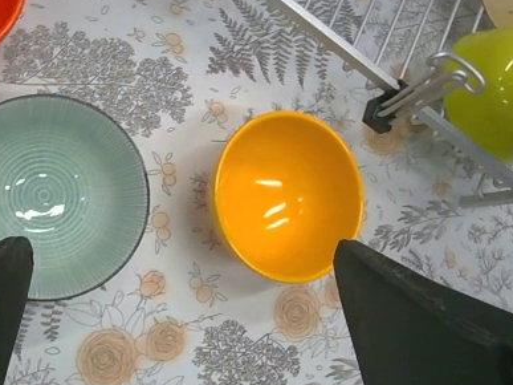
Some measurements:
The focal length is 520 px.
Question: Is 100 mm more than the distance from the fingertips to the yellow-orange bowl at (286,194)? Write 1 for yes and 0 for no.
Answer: 0

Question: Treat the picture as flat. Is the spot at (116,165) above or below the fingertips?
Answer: above

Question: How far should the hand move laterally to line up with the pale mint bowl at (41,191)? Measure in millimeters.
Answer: 89 to the left

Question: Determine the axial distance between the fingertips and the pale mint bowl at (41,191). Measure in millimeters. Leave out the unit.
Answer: 122

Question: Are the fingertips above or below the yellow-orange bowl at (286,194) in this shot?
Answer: below

